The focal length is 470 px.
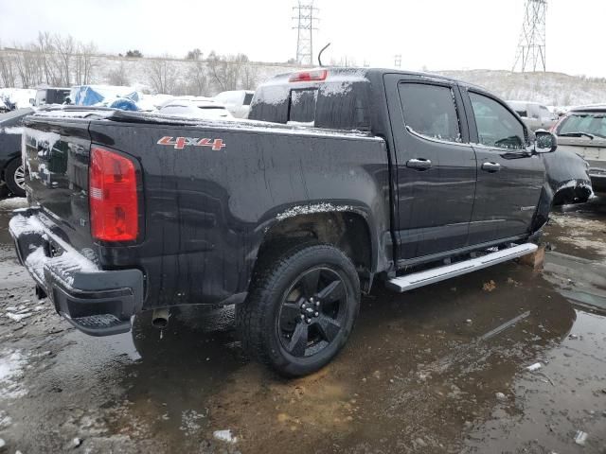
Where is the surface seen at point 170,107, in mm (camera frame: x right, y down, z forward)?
(-4080, -3700, 14469)

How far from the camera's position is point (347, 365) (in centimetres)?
317

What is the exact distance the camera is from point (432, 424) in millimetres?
2590

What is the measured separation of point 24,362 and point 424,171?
3026 millimetres

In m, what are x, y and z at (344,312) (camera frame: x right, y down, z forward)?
(0.27, 0.57, 3.11)

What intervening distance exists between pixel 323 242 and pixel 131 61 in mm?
67484

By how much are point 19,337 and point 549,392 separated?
3.60 metres

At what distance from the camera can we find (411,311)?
4090 millimetres

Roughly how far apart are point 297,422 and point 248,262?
920 millimetres

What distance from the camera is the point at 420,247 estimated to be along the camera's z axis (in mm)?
3615

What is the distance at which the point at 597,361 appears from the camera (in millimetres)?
3342

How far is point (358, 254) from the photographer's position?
3348mm

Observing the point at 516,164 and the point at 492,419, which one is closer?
the point at 492,419

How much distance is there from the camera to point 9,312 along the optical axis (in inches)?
147

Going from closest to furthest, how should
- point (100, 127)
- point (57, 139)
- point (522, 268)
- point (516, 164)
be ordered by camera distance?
point (100, 127), point (57, 139), point (516, 164), point (522, 268)

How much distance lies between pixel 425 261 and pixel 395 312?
2.00 feet

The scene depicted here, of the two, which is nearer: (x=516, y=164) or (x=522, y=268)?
(x=516, y=164)

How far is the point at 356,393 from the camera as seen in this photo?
2.84m

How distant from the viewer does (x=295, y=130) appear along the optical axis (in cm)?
280

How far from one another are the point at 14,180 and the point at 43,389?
5594 millimetres

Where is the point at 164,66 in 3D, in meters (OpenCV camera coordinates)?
(-17.53, -20.28, 59.19)

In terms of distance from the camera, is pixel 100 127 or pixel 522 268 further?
pixel 522 268

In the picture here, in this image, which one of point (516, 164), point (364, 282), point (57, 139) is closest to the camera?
point (57, 139)
